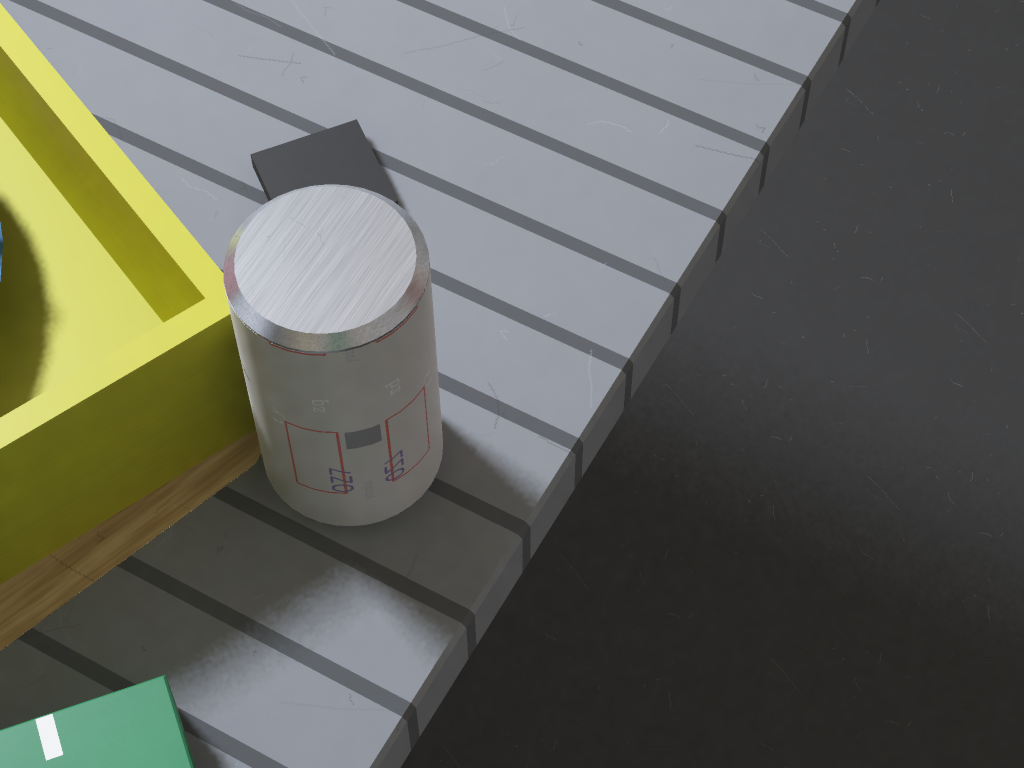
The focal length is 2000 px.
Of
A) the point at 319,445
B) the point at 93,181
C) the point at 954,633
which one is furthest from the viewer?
the point at 954,633

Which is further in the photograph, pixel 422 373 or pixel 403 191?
pixel 403 191

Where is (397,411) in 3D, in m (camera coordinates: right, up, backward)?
(-0.038, -0.009, -0.667)

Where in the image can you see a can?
(338, 351)

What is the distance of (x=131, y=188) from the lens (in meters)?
0.712

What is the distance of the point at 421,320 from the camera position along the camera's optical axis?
2.110ft

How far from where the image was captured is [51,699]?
68.8 cm

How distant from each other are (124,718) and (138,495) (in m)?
0.100

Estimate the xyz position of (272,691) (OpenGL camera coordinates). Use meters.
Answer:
(-0.082, -0.106, -0.689)

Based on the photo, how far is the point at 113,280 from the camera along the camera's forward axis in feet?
2.557

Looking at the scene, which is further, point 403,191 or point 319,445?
point 403,191

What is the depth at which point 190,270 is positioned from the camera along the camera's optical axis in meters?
0.693

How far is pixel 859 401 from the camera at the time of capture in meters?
1.784

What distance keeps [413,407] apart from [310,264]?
0.067 m

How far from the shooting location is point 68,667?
695mm

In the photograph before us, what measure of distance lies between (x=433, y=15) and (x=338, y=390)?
0.269 m

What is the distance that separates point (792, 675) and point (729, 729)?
7.2cm

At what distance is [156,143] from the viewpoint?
82.0 centimetres
